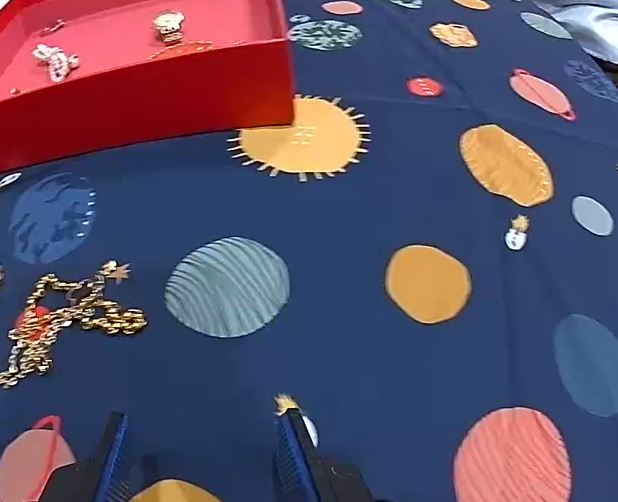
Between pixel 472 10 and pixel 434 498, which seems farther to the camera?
pixel 472 10

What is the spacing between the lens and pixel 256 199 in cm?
21.6

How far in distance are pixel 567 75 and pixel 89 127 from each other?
0.325m

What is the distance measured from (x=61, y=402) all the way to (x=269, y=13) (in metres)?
0.316

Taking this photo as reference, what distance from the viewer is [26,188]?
0.757 ft

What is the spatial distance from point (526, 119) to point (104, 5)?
373mm

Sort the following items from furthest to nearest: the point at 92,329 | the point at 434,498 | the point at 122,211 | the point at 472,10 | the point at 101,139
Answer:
the point at 472,10
the point at 101,139
the point at 122,211
the point at 92,329
the point at 434,498

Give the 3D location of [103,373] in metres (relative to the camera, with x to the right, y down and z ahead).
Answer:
(-0.078, 0.047, 0.165)

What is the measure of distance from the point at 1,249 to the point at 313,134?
17.3 centimetres

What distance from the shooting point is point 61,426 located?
0.151 m

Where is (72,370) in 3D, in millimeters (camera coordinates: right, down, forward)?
(-92, 47, 165)

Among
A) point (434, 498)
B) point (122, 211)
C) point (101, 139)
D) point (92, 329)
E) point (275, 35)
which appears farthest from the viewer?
point (275, 35)

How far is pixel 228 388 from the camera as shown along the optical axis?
16.1 centimetres

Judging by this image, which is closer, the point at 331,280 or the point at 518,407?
the point at 518,407

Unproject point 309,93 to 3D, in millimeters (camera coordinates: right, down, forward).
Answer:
(3, -91, 266)

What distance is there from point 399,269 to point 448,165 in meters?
0.072

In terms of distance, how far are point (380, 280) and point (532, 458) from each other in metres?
0.091

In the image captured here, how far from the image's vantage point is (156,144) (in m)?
0.244

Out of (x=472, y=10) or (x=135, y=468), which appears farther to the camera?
(x=472, y=10)

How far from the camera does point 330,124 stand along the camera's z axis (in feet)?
0.814

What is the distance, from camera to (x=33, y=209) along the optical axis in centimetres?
22.0

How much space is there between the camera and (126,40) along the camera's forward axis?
33.5 cm

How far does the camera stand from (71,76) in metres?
0.308
